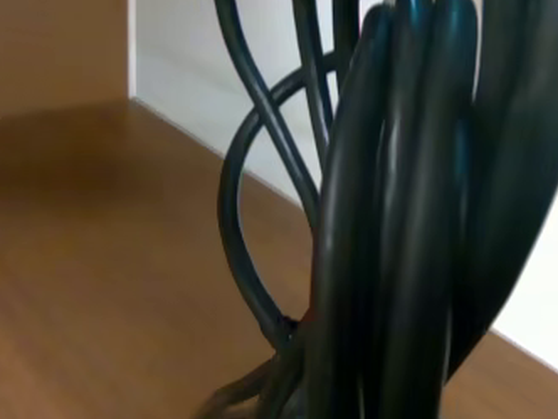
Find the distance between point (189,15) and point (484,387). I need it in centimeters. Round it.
74
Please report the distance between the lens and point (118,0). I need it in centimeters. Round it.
104
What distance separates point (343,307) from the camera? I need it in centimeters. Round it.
7
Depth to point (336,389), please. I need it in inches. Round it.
3
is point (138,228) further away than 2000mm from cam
No.
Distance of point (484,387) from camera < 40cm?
No.
